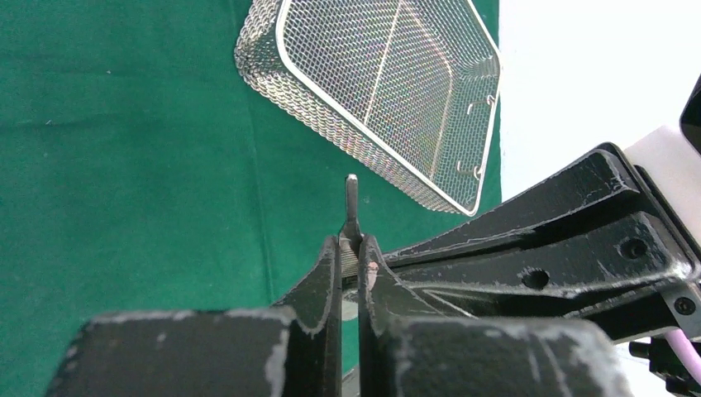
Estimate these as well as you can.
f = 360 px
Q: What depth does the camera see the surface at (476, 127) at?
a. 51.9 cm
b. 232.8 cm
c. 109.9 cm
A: a.
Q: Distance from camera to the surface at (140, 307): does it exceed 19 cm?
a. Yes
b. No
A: a.
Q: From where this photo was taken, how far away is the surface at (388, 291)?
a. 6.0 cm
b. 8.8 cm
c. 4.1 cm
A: b.
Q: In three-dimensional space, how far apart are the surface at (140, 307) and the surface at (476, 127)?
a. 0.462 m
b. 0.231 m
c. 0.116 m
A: a.
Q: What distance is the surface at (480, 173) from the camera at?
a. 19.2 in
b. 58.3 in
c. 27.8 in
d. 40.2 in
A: a.
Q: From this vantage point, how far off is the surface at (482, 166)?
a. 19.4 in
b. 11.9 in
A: a.
